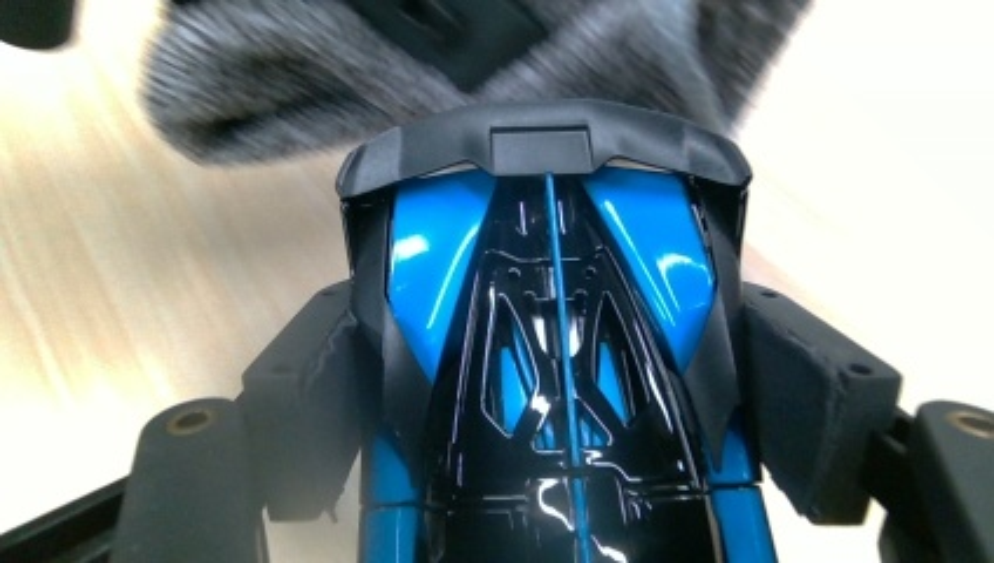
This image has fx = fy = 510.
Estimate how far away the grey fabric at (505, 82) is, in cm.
10.5
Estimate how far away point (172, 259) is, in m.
0.18
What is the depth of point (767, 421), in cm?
7.6
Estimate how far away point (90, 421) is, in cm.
15.8
